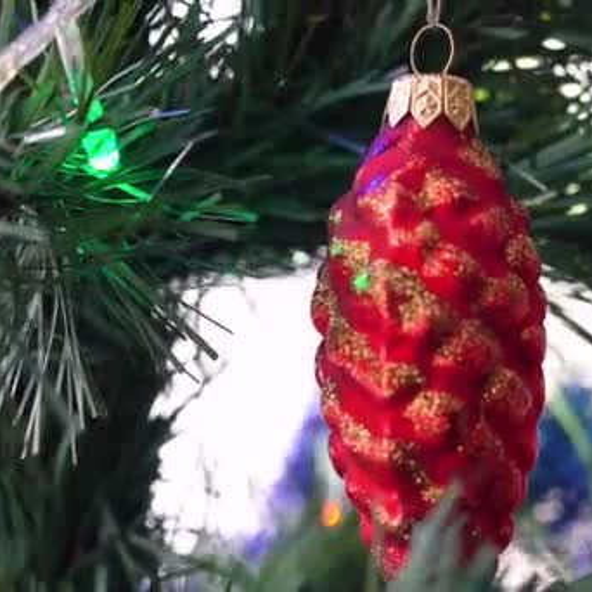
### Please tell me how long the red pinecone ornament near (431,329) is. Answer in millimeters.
about 90 millimeters

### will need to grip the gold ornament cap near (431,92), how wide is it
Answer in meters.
about 0.016 meters

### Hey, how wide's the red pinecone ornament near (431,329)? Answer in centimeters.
about 4.0 centimeters

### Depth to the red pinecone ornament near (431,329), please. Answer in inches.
about 12.8 inches

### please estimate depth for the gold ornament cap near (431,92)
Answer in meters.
about 0.341 meters

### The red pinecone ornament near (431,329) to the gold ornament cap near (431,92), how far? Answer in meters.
about 0.048 meters

